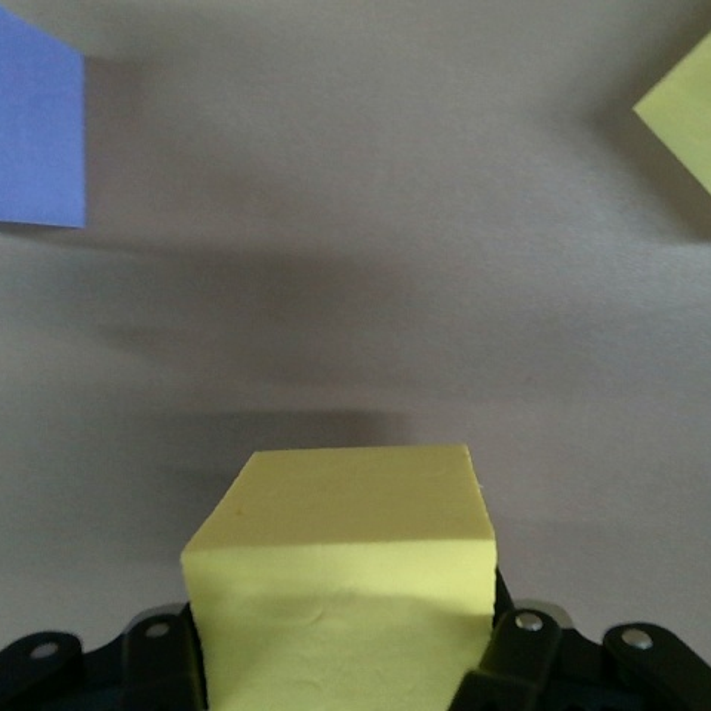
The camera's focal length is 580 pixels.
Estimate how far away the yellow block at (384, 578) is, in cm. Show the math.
Real size: about 6.0 cm
Edge pixels: (185, 578), (493, 578)
Size in the image = 493 - 185 = 308 px
Distance from the camera = focal length * real size / size in the image = 580 * 6.0 / 308 = 11.3 cm
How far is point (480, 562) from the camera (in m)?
0.111
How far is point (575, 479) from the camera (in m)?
0.216
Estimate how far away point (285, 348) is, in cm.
21.4
